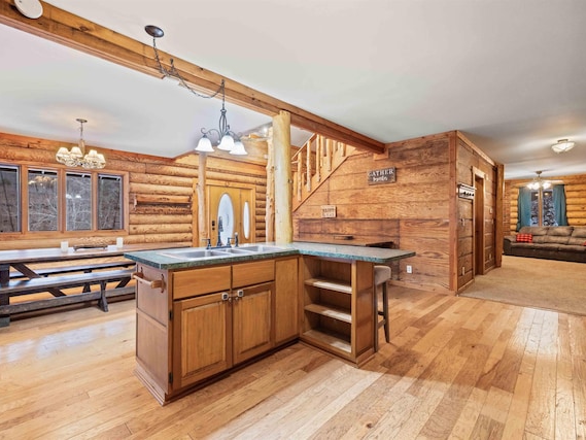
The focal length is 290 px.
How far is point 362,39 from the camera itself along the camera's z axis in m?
2.22

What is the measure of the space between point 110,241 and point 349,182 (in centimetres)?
491

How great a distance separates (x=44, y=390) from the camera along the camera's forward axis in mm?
2091

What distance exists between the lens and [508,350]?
2.66m

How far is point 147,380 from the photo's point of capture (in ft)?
6.99

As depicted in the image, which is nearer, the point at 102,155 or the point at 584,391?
the point at 584,391

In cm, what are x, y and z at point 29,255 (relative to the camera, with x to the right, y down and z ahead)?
(-323, 43, 360)

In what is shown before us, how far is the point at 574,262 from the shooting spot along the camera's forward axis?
25.3ft

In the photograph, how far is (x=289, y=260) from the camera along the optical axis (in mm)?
2684

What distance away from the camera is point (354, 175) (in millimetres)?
5657

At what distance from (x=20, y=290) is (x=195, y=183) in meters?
4.07

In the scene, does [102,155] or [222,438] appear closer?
[222,438]

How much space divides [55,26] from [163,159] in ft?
15.5

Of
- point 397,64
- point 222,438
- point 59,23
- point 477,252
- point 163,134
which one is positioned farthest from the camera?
point 477,252

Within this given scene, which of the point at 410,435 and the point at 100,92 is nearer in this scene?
the point at 410,435

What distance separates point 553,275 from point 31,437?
26.4ft

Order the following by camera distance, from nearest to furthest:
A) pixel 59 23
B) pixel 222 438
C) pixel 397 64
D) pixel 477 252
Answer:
pixel 222 438, pixel 59 23, pixel 397 64, pixel 477 252

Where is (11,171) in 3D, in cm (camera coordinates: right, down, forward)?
(-479, -83, 501)

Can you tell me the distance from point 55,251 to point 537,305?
6.54 metres

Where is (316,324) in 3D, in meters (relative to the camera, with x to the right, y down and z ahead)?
(0.24, 1.05, 2.95)

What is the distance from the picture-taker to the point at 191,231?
6917 mm

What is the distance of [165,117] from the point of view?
4.11m

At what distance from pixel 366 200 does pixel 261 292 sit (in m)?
3.56
